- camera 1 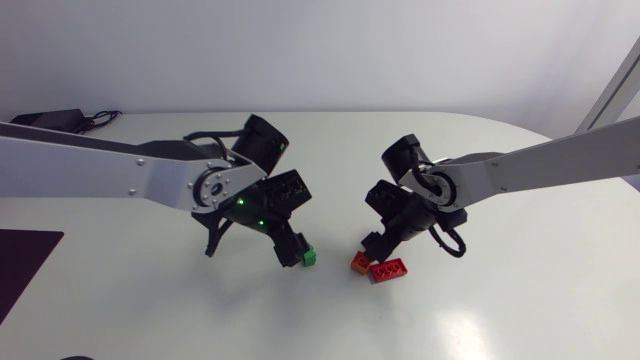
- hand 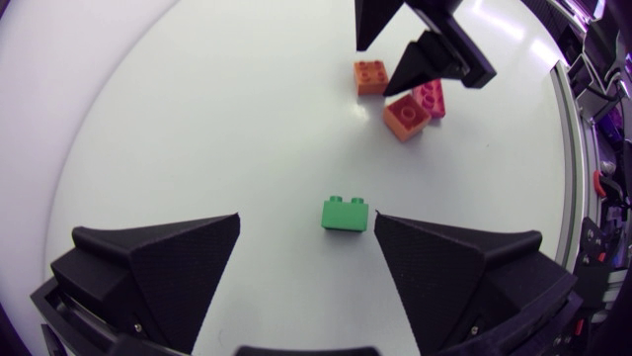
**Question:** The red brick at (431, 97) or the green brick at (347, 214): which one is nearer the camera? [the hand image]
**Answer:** green brick

